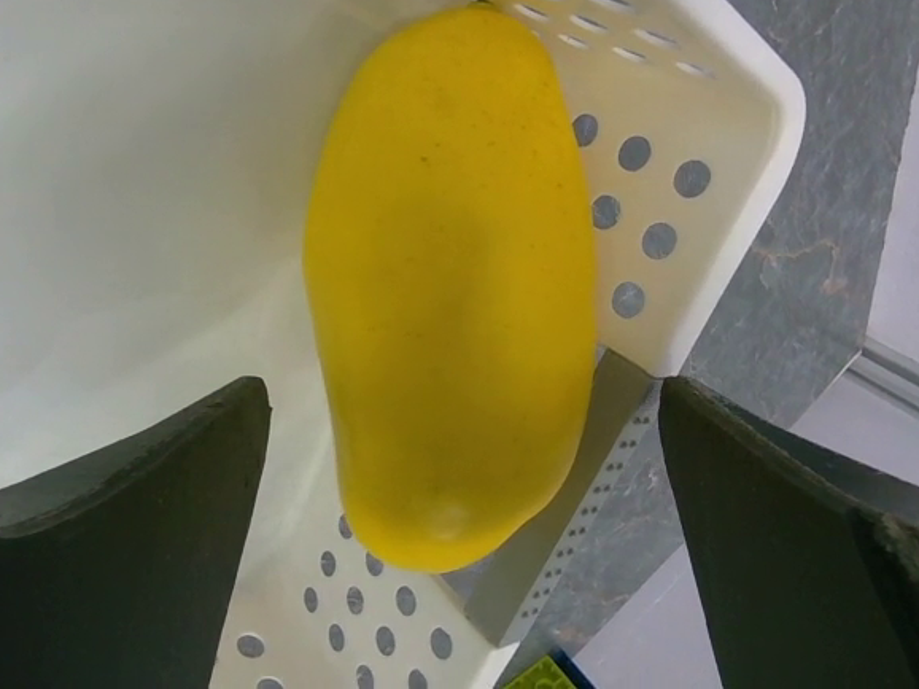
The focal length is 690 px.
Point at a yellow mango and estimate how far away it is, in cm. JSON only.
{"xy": [447, 223], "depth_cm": 12.5}
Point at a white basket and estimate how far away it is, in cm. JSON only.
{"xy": [73, 83], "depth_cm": 12.7}
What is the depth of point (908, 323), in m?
0.518
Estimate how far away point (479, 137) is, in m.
0.127
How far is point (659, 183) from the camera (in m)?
0.152
